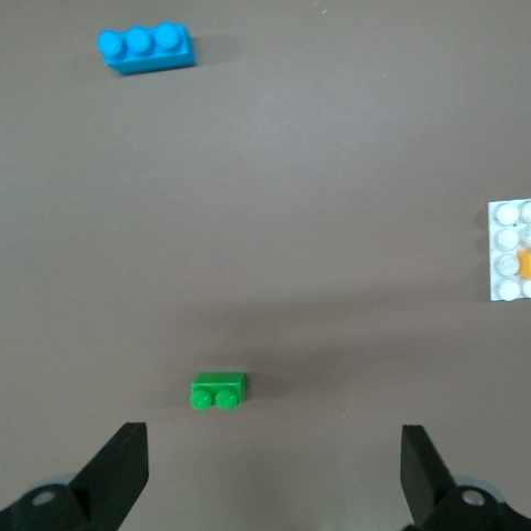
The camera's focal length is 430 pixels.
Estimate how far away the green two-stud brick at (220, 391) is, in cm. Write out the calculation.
Physical size ≈ 6.7 cm
Edges: (191, 391), (244, 391)
Apparent size = 244 - 191 = 53 px
Distance = focal length × physical size / apparent size = 430 × 6.7 / 53 = 54.4 cm
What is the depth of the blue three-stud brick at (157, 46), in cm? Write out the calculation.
Physical size ≈ 9.9 cm
Edges: (102, 54), (192, 42)
Apparent size = √((192 - 102)² + (54 - 42)²) = 91 px
Distance = focal length × physical size / apparent size = 430 × 9.9 / 91 = 46.8 cm
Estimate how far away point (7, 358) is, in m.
0.586
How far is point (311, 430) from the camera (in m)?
0.600
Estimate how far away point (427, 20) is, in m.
0.501
